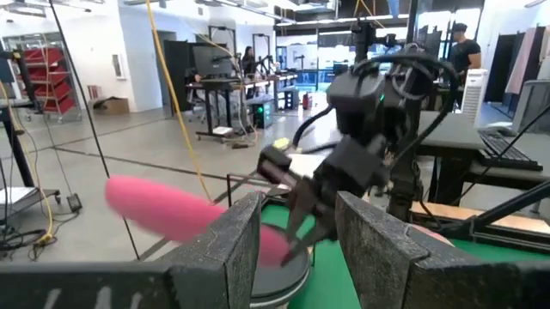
Does point (218,20) sit beyond the 2.4 meters mark from the camera?
Answer:
yes
Does point (264,122) sit beyond the 3 meters mark from the camera?
Answer:
yes
Does point (528,90) sit beyond the 3 meters mark from the camera?
Answer:
no
Does point (391,277) sit beyond the 0.03 meters mark from the camera?
Answer:
yes
Does point (308,46) sit beyond the 10 meters mark from the camera?
Answer:
no
